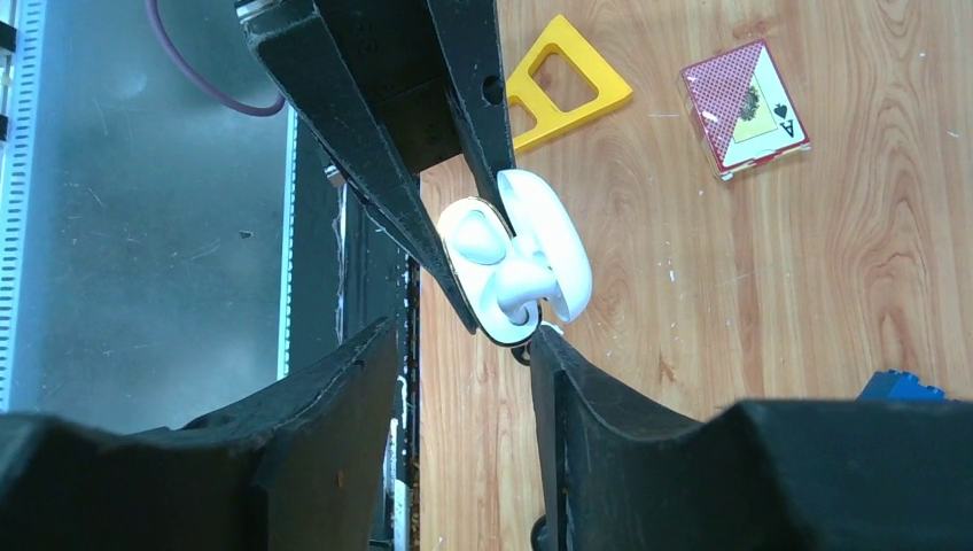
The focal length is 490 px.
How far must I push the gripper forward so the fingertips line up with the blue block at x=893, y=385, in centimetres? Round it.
Something like 7 centimetres.
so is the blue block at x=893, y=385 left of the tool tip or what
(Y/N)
N
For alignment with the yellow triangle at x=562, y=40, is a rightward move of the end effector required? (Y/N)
Y
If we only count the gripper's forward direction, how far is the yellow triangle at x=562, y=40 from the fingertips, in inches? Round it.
Close to 13 inches.
